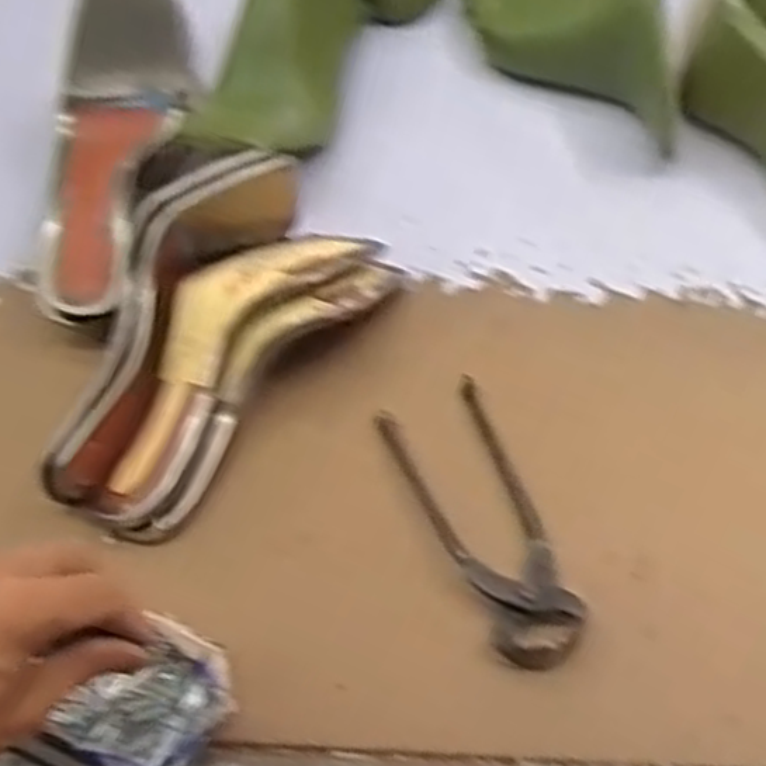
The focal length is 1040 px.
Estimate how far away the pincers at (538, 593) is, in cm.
52.8
